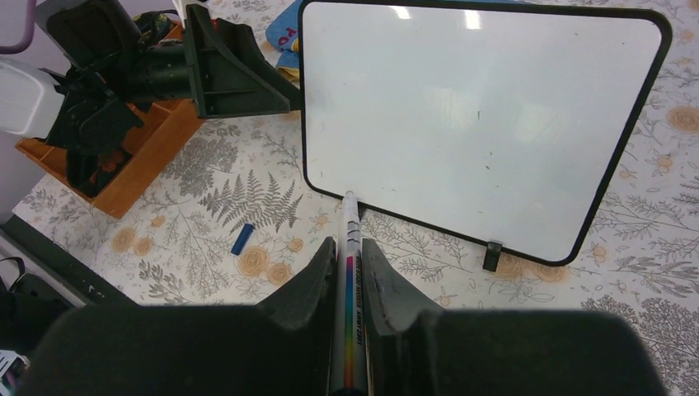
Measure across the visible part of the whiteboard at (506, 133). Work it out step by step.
Actual span ≈ 29.8 cm
Edges: (302, 125), (628, 138)
Span in the image = √((628 − 302)² + (138 − 125)²) = 326 px
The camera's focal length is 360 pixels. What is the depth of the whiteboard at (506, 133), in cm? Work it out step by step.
Distance = focal length × actual span / span in the image = 360 × 29.8 / 326 = 32.9 cm
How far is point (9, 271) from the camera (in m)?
0.520
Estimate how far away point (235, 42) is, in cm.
38.8
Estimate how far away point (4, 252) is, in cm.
54.0
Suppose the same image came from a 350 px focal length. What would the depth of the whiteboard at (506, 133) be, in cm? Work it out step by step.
Distance = focal length × actual span / span in the image = 350 × 29.8 / 326 = 32.0 cm
